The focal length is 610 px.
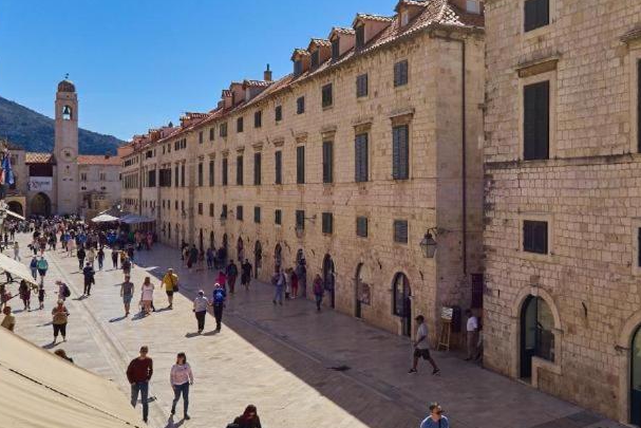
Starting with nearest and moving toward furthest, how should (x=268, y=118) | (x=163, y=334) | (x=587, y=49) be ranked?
1. (x=587, y=49)
2. (x=163, y=334)
3. (x=268, y=118)

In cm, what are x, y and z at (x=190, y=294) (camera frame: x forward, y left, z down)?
(2817, 580, 363)

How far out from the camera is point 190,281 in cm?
3211

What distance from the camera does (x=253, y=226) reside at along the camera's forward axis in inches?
1305

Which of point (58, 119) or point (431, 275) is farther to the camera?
point (58, 119)

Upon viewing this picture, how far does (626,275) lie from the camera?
11577mm

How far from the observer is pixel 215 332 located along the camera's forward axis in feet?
66.5

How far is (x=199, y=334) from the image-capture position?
66.0ft

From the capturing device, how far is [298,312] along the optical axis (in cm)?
2360

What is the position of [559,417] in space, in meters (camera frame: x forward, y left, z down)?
(12.14, -4.90, 4.19)

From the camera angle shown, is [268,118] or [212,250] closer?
[268,118]

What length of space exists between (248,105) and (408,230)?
55.5 feet

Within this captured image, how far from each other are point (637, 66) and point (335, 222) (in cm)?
1399

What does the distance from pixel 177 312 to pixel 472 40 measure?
14684mm

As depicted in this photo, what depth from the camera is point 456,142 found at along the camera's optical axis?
1808 cm

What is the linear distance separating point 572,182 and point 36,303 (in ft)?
70.9

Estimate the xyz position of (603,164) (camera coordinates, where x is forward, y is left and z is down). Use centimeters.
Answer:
(1210, -580, -102)

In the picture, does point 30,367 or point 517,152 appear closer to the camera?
point 30,367

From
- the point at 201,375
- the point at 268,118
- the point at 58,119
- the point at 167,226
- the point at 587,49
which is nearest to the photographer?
the point at 587,49

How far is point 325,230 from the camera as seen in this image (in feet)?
81.0

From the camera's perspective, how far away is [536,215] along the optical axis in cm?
1385

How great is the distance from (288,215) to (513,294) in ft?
50.2

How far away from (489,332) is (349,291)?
8.03 m
